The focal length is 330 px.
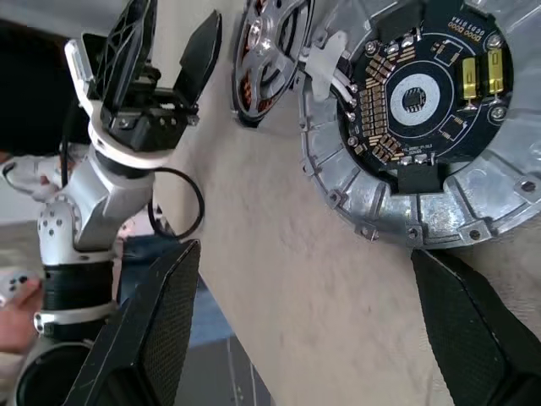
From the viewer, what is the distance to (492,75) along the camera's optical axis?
79mm

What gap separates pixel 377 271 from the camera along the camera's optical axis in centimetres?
12.5

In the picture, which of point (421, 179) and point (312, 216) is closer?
point (421, 179)

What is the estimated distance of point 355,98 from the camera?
11.0 cm

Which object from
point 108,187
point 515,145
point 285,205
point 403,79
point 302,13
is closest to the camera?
point 515,145

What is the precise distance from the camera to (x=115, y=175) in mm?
256

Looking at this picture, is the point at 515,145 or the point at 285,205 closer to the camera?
the point at 515,145

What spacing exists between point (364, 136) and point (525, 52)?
0.149 ft

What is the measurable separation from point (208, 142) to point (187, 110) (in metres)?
0.048

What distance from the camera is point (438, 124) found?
0.297 ft

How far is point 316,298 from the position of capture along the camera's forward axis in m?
0.160

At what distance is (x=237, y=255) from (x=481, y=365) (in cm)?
18.3

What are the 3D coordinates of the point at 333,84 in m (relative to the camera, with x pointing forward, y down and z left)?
(0.114, -0.040, -0.023)

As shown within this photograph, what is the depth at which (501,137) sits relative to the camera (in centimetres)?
7.8

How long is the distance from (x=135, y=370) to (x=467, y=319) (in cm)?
6.9

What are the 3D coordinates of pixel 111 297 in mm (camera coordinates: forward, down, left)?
(312, 91, 146)

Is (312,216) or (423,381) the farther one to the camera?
(312,216)

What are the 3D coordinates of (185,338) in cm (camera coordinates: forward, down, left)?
(8.5, 3.5, 2.1)

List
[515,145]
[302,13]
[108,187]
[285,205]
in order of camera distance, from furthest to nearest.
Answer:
[108,187]
[285,205]
[302,13]
[515,145]

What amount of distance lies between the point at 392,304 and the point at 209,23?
0.660ft

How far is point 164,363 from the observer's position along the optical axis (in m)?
0.070

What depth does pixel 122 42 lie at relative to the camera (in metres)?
0.188

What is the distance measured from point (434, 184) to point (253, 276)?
149mm
